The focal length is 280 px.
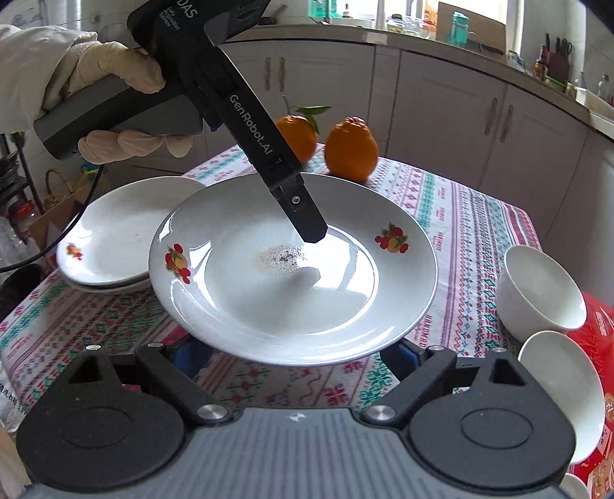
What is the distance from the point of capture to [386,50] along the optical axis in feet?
2.390

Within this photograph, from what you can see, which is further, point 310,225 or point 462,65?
point 462,65

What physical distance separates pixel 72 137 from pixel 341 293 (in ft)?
0.694

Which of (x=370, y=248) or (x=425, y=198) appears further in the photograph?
(x=425, y=198)

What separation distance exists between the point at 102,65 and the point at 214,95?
9.4 centimetres

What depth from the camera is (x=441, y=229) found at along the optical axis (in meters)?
0.336

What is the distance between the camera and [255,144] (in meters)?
0.127

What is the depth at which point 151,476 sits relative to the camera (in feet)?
0.113

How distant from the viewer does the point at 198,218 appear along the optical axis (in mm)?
182

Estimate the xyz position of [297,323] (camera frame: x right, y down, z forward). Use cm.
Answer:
(0.0, 3.2, 15.1)

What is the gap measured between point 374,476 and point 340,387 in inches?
6.17

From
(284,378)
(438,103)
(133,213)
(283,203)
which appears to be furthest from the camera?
(438,103)

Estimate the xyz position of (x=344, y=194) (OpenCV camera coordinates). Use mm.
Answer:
(36, -53, 211)

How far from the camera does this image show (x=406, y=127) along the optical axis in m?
0.890

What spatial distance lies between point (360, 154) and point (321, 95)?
73.7 cm

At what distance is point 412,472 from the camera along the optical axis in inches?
1.46

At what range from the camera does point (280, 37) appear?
0.802 metres

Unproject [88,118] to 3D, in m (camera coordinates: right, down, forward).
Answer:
(-0.140, -0.097, 0.134)

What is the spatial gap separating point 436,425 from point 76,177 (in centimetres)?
190.6

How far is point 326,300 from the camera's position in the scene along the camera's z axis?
0.530ft

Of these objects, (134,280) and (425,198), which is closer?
(134,280)

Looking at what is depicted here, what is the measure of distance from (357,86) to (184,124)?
0.925 meters

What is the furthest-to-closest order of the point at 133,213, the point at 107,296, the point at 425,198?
the point at 425,198
the point at 133,213
the point at 107,296
